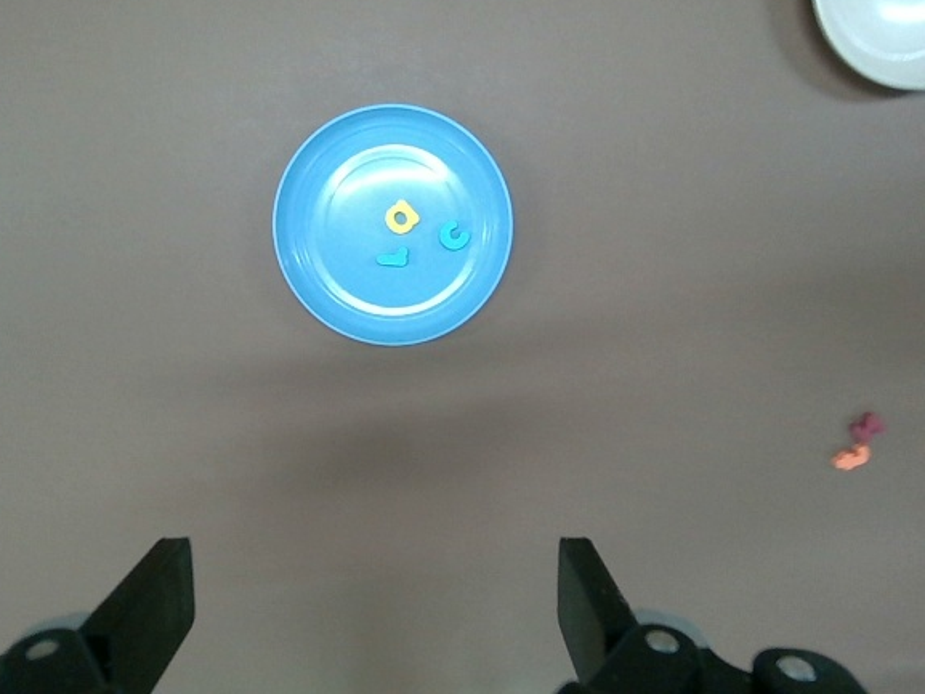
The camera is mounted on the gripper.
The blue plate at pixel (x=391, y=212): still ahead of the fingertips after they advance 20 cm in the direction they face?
Yes

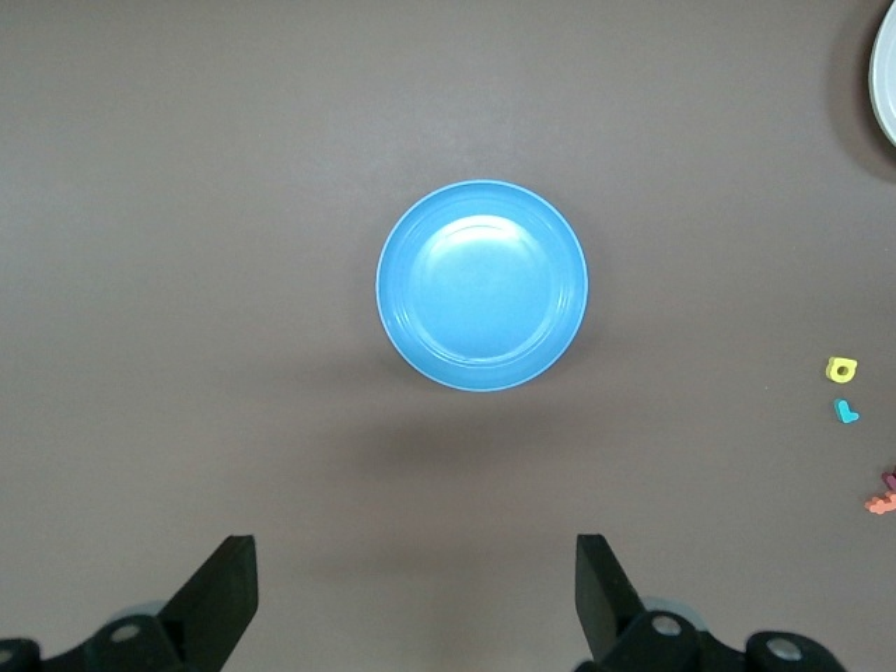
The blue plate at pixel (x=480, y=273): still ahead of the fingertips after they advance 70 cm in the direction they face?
No

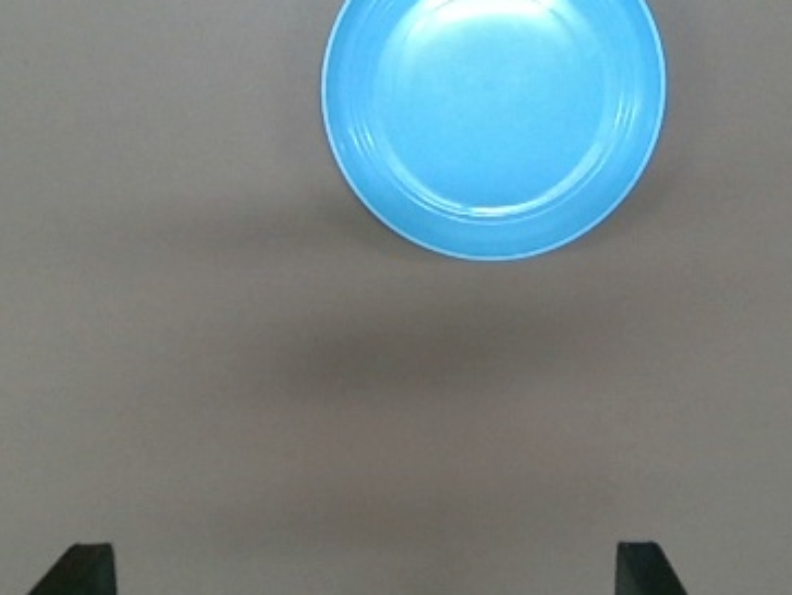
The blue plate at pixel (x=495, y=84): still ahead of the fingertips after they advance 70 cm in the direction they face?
No

